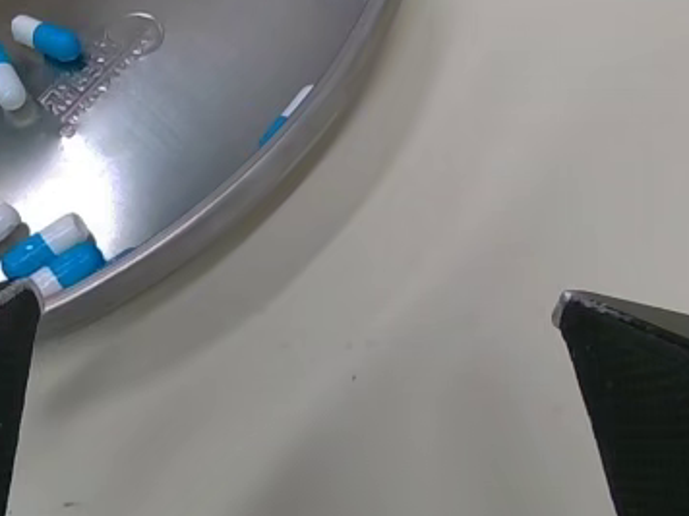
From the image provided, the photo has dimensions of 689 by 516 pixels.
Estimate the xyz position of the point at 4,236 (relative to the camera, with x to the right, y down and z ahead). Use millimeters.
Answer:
(-75, -5, 157)

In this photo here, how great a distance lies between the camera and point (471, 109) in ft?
0.589

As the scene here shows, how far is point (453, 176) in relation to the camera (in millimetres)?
172

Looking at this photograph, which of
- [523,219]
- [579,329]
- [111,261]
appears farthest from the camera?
[523,219]

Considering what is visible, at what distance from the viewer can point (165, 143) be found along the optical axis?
17.5 centimetres

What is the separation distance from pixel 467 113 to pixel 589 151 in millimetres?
28

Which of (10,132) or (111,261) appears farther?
(10,132)

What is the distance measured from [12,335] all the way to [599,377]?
7.3 centimetres

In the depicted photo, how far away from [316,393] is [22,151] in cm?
9.1

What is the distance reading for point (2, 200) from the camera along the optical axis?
166 mm

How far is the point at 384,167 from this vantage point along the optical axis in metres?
0.172

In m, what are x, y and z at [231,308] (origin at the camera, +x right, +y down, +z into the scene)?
(-0.024, 0.011, 0.158)

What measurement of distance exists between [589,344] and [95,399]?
0.096 metres

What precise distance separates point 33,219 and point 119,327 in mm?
34

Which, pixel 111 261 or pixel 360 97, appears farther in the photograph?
pixel 360 97

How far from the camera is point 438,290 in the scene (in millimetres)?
161

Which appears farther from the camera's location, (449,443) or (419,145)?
(419,145)

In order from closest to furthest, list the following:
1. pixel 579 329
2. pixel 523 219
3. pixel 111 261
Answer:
pixel 579 329 < pixel 111 261 < pixel 523 219

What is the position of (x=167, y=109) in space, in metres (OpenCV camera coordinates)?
(-0.044, -0.036, 0.179)

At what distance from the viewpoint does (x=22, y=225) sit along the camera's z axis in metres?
0.162

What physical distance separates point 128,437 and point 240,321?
0.107 feet

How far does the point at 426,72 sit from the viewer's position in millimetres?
183

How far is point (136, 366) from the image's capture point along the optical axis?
152 millimetres
